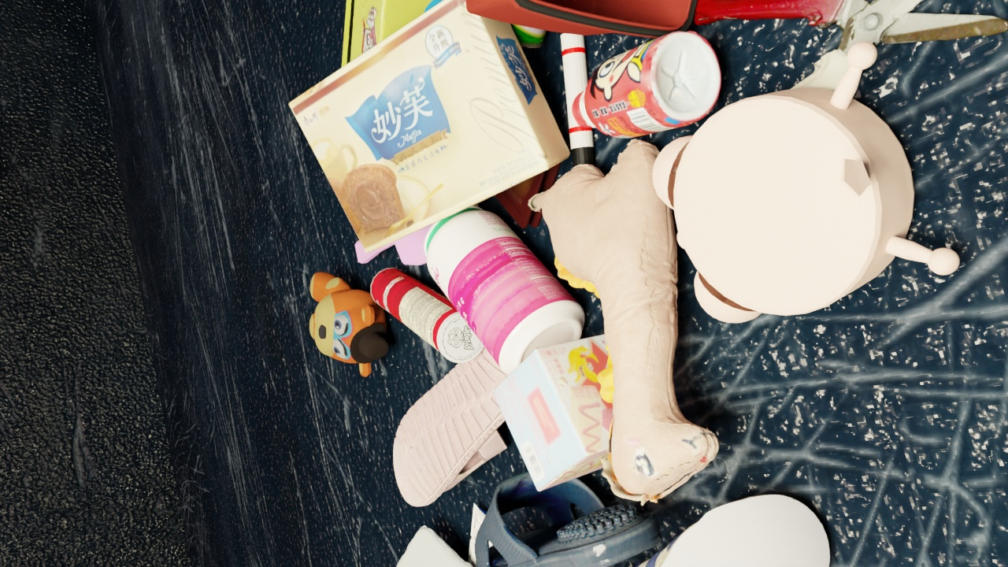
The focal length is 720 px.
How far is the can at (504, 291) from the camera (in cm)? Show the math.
Edges: (449, 216), (547, 345)
Real size across the view ≈ 15.0 cm
Size in the image = √((547 − 449)² + (345 − 216)²) = 162 px
Depth = focal length × real size ÷ size in the image = 720 × 15.0 ÷ 162 = 66.7 cm
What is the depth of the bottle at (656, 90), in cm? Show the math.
Edges: (573, 116), (719, 65)
Real size across the view ≈ 11.2 cm
Size in the image = √((719 − 573)² + (116 − 65)²) = 155 px
Depth = focal length × real size ÷ size in the image = 720 × 11.2 ÷ 155 = 52.0 cm
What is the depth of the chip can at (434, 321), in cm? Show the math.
Edges: (377, 274), (479, 354)
Real size across the view ≈ 14.3 cm
Size in the image = √((479 − 377)² + (354 − 274)²) = 130 px
Depth = focal length × real size ÷ size in the image = 720 × 14.3 ÷ 130 = 79.2 cm
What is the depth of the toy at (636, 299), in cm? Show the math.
Edges: (578, 165), (668, 495)
Real size across the view ≈ 26.0 cm
Size in the image = √((668 − 578)² + (495 − 165)²) = 342 px
Depth = focal length × real size ÷ size in the image = 720 × 26.0 ÷ 342 = 54.7 cm
